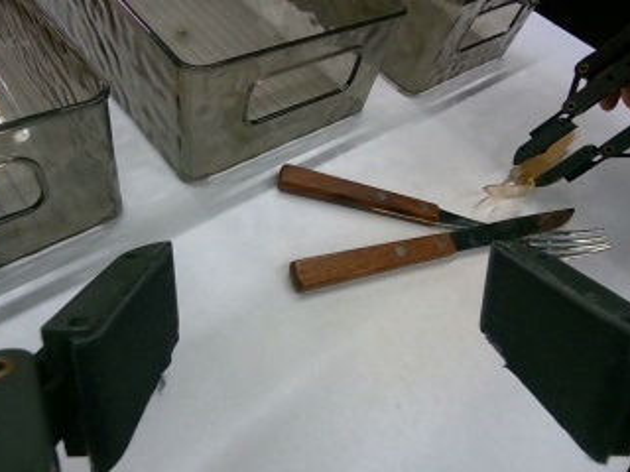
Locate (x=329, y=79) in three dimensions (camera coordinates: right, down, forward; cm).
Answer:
(1.1, -11.8, 32.3)

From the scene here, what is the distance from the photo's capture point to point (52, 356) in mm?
62

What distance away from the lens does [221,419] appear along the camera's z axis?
174 mm

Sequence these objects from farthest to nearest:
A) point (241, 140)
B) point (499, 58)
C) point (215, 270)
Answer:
point (499, 58), point (241, 140), point (215, 270)

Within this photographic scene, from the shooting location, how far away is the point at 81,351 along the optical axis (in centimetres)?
6.0

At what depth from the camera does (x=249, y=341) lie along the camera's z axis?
196 millimetres

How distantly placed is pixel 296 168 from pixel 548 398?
19.3 centimetres

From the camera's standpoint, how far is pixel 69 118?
0.504 ft

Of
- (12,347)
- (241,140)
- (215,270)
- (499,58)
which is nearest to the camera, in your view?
(12,347)

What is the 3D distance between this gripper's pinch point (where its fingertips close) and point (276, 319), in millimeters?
101

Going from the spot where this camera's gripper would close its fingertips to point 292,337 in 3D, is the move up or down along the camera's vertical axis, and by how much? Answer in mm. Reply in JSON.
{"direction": "down", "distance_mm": 41}

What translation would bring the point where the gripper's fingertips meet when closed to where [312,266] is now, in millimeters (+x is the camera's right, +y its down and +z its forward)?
(-6, 8, 104)

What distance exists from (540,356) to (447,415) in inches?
5.23

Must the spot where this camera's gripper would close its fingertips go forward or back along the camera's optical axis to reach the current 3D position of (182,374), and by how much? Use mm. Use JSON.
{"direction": "forward", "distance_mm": 67}

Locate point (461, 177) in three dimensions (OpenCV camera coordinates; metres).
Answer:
(0.101, -0.040, 0.300)

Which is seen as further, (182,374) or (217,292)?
(217,292)

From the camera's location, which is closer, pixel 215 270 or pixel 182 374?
pixel 182 374

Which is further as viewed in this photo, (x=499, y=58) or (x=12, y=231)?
(x=499, y=58)

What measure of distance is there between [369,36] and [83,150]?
0.167 metres

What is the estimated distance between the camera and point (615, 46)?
0.256 metres

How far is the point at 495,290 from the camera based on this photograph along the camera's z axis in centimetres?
9.4

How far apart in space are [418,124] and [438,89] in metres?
0.057

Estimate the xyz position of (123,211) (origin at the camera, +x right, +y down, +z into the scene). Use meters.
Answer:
(-0.101, -0.013, 0.219)

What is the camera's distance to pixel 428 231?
0.262m

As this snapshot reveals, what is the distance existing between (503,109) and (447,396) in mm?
260

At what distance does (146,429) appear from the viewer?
0.544 feet

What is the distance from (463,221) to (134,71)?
0.209 metres
